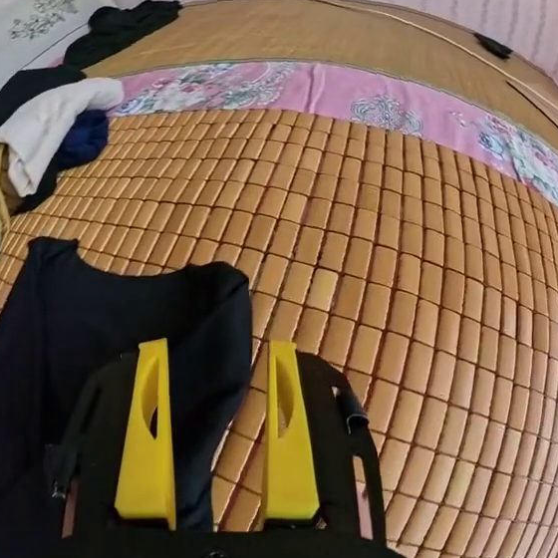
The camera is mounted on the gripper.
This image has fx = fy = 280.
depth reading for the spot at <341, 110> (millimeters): 354
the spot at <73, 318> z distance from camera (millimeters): 230
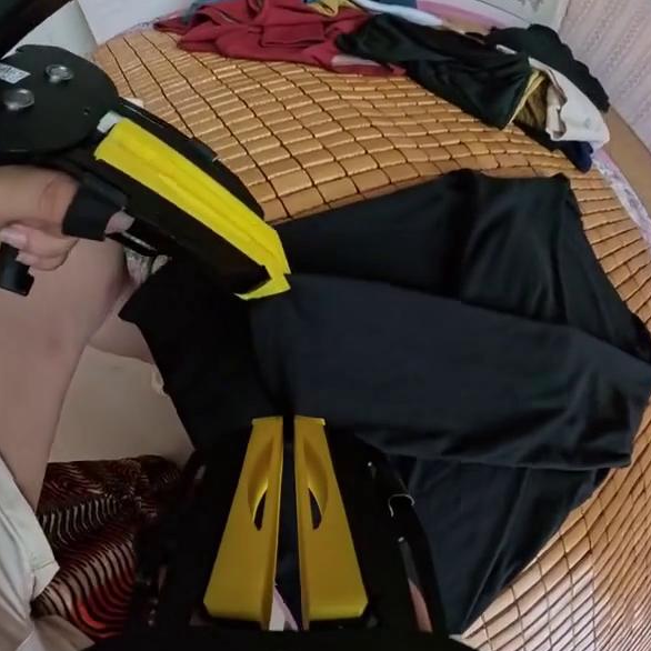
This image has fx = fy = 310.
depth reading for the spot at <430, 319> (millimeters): 203
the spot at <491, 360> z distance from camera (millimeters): 201
